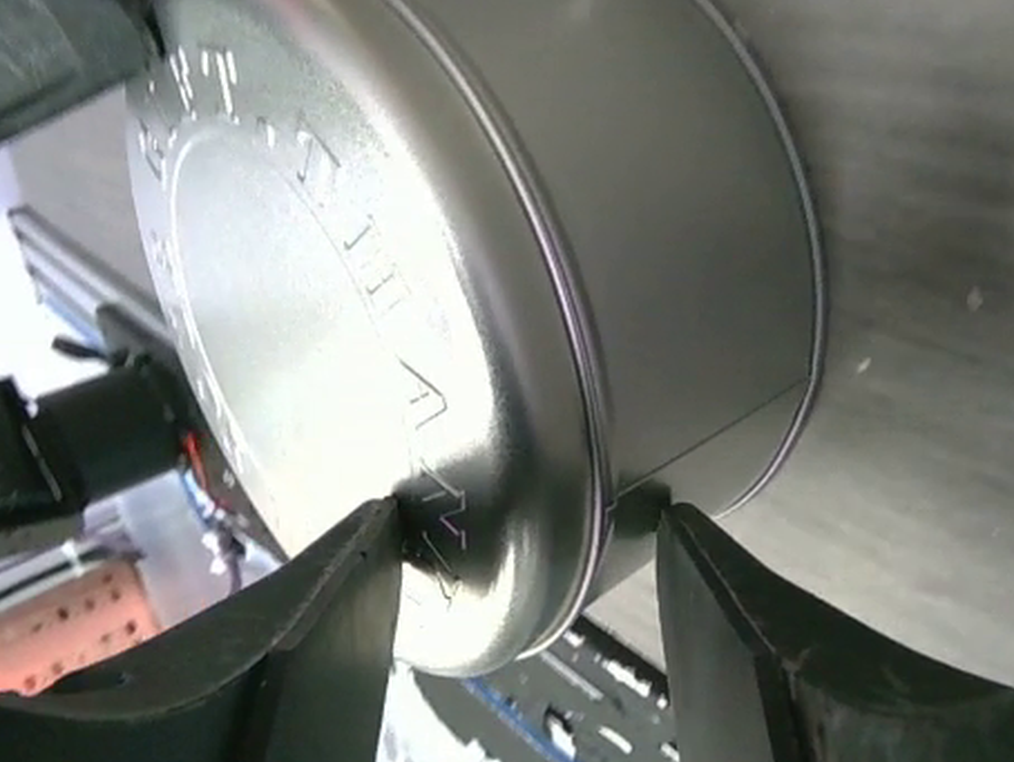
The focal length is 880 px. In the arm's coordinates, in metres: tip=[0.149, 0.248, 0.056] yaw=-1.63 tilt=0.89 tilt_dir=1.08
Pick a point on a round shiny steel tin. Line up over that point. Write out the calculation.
Round shiny steel tin: pixel (476, 213)
Where the gripper would land: (529, 517)
Error right in the picture ≈ 0.003 m
Error up in the picture ≈ 0.056 m
Picture right, in the arm's axes = (cos(yaw), sin(yaw)) = (cos(-1.63), sin(-1.63)) = (-0.059, -0.998)
Picture up, in the arm's axes = (-sin(yaw), cos(yaw)) = (0.998, -0.059)
Move = error right * picture right + error up * picture up = 0.003 * (-0.059, -0.998) + 0.056 * (0.998, -0.059) = (0.056, -0.006) m
Target = tip + move = (0.149, 0.248) + (0.056, -0.006) = (0.205, 0.242) m
Distance to move = sqrt(0.056^2 + (-0.006)^2) = 0.056 m
Already lined up (within 0.02 m)? 0.056 >= 0.02, so no
